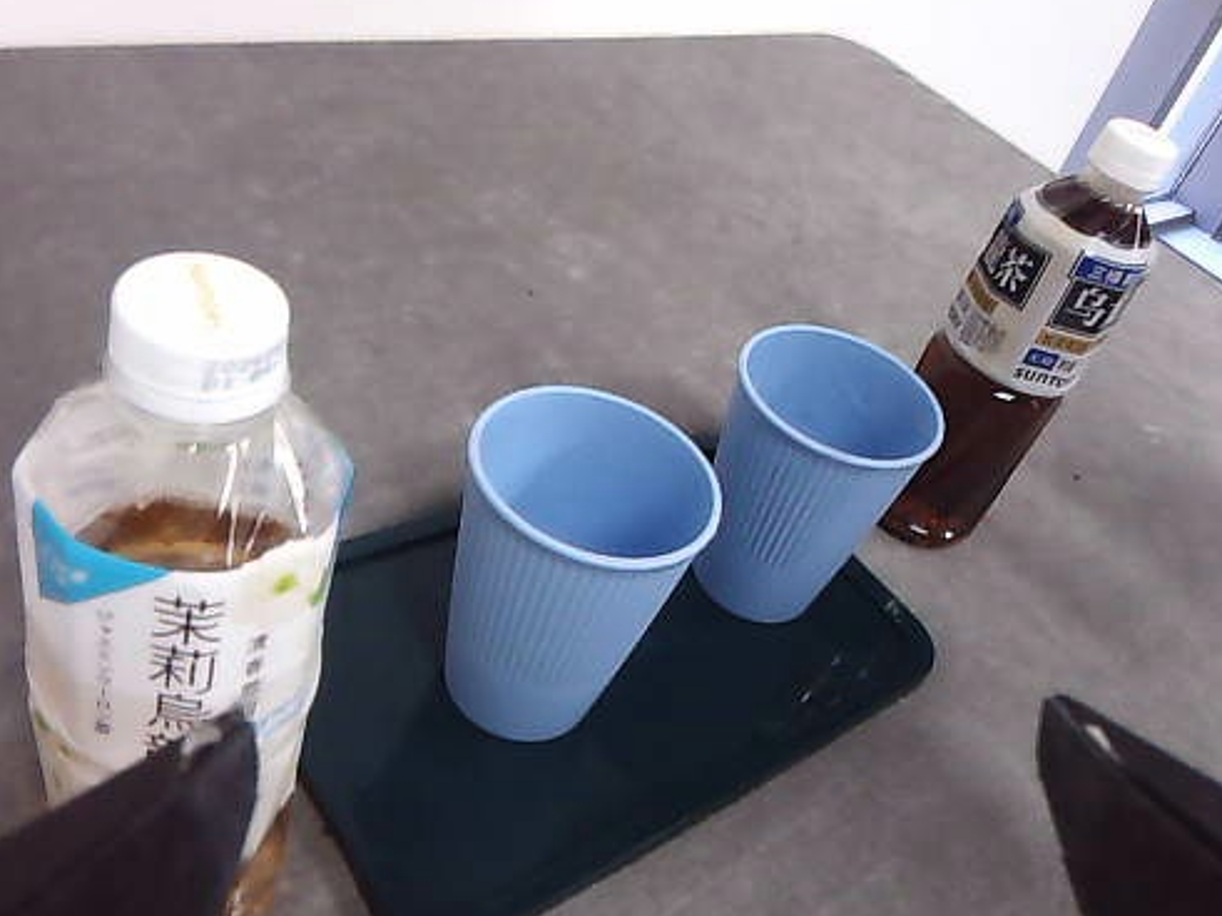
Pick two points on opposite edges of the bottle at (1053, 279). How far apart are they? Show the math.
Actual size ≈ 21.5 cm
Endpoints: (896, 533), (1148, 127)
Apparent size = √((1148 - 896)² + (533 - 127)²) = 478 px
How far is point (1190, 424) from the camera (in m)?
0.747
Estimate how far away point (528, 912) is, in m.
0.359
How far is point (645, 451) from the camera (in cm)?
39.3
